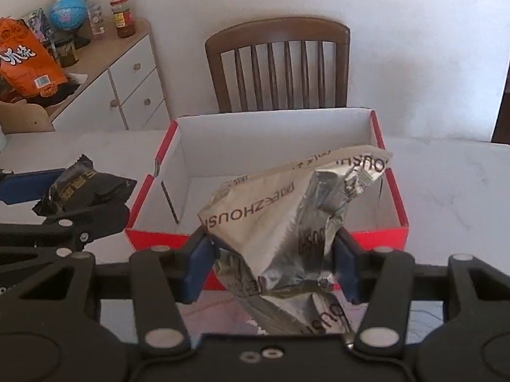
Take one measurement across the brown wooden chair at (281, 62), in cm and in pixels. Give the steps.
Physical size ≈ 43.5 cm
Edge pixels: (209, 66), (349, 60)
Size in pixels = √((349 − 209)² + (66 − 60)²) = 140 px
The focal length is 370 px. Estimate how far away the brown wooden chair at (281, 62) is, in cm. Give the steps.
Distance from the camera = focal length × physical size ÷ size in pixels = 370 × 43.5 ÷ 140 = 115.0 cm
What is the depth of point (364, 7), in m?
1.06
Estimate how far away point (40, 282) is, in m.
0.07
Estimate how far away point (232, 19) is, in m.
1.14
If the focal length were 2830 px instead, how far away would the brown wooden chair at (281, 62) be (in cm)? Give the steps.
Distance from the camera = focal length × physical size ÷ size in pixels = 2830 × 43.5 ÷ 140 = 879.3 cm
